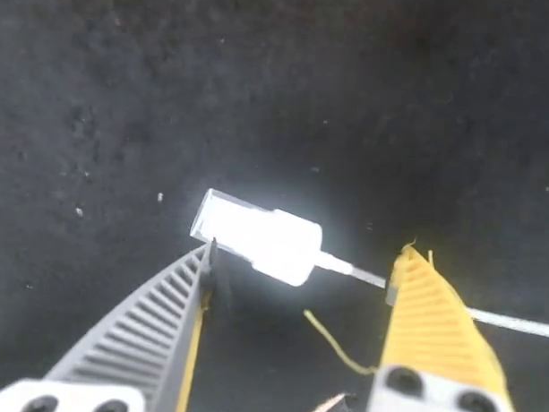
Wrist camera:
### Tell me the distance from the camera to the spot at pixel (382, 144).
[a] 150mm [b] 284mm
[a] 150mm

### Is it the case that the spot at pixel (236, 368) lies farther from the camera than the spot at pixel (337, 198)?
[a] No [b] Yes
[b] Yes

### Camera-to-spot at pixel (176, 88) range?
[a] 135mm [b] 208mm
[a] 135mm

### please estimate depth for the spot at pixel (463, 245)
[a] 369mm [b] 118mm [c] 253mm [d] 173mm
[d] 173mm

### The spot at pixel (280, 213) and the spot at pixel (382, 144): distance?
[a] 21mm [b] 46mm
[b] 46mm

